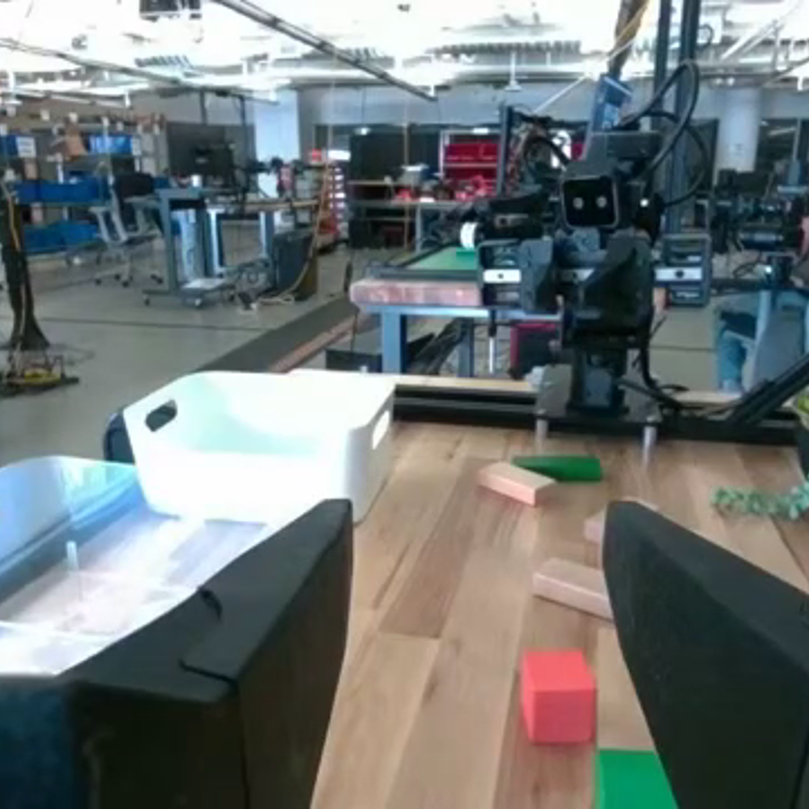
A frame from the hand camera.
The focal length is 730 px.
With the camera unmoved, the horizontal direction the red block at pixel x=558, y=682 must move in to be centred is left.
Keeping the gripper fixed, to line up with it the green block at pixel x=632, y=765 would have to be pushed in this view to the left.
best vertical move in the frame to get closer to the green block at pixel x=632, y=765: down
